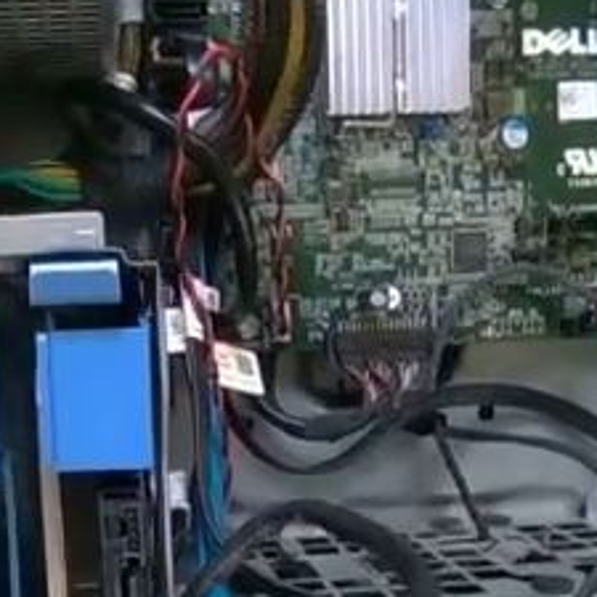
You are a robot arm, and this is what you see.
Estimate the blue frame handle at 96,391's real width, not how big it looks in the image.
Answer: 2.0 centimetres
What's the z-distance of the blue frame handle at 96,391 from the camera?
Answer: 19.4 centimetres
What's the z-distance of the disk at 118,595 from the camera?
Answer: 20.5 centimetres
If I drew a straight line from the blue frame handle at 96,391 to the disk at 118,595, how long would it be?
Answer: 4.1 centimetres
